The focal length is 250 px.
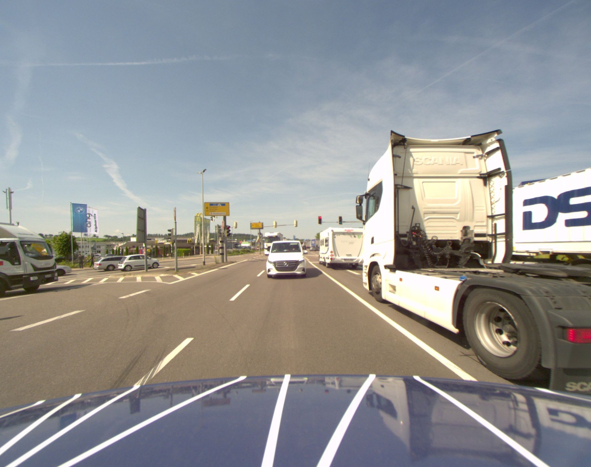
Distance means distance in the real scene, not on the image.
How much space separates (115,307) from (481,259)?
9953 mm

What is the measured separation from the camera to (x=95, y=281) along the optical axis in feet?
55.7

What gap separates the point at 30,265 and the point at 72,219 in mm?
24175

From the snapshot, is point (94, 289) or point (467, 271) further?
point (94, 289)

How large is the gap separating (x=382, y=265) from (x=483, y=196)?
2738 millimetres

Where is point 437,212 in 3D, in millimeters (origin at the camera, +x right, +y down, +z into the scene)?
(3181, -446, 5790)

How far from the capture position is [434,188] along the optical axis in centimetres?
590

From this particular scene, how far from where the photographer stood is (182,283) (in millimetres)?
11825

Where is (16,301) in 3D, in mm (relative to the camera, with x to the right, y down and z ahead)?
(-11655, 2853, 9928)

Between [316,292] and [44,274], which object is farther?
[44,274]

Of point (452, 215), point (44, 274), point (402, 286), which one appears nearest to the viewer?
point (402, 286)

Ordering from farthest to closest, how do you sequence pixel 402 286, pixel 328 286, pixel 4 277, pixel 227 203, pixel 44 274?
pixel 227 203 → pixel 44 274 → pixel 4 277 → pixel 328 286 → pixel 402 286

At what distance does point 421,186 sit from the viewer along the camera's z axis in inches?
232

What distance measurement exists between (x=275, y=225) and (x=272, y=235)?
5.59 m

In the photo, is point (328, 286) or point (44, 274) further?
point (44, 274)

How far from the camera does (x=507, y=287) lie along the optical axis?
11.5ft

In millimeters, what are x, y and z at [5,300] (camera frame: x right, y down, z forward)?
(-12918, 2998, 10578)

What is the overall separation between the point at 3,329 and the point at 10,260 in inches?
334

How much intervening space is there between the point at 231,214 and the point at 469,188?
75.1 ft

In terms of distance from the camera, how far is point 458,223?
19.1 feet

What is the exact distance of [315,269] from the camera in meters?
17.3

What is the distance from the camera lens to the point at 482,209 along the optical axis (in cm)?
591

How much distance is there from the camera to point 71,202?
3026 centimetres
